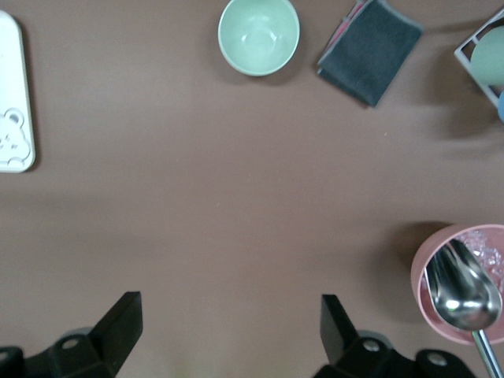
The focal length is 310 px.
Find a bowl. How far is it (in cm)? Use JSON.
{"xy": [257, 35], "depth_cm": 48.1}
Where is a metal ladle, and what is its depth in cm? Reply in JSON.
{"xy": [466, 298], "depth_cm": 48.3}
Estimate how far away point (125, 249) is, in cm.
57.1
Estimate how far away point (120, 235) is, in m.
0.567
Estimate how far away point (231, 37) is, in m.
0.471
